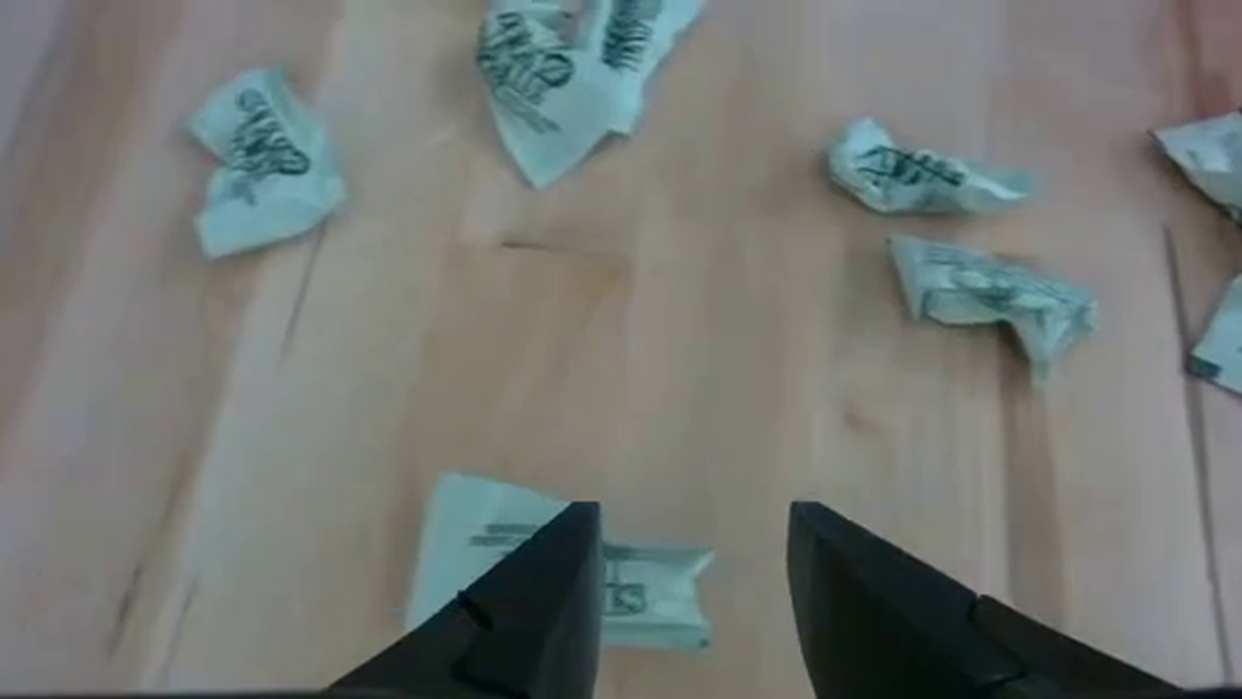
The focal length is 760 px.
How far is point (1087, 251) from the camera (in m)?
0.185
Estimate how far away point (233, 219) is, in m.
0.174
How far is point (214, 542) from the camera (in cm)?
16.1
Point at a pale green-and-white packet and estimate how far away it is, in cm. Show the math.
Location: (971, 289)
Edges: (900, 271), (1075, 340)
Size in pixels = sqrt((1075 - 900)^2 + (340 - 271)^2) = 188 px
Physical size ≈ 4.3 cm
Depth = focal length * physical size / size in pixels = 760 * 4.3 / 188 = 17.4 cm
